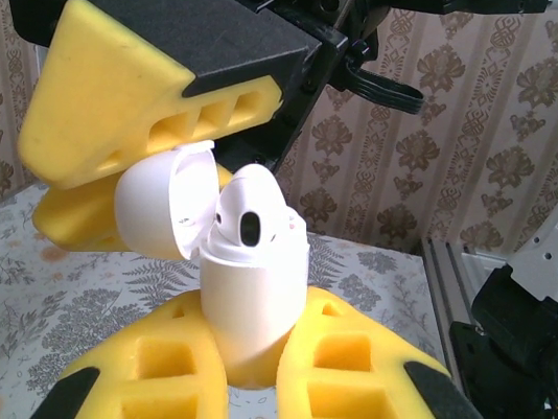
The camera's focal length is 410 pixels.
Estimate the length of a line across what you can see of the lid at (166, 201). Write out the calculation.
True size ≈ 2.0 cm
Edges: (161, 153), (173, 260)
Size in the image = √((173 - 161)² + (260 - 153)²) = 108 px
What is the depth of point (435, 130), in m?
0.649
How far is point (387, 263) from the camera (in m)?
0.639
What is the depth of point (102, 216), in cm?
11.4
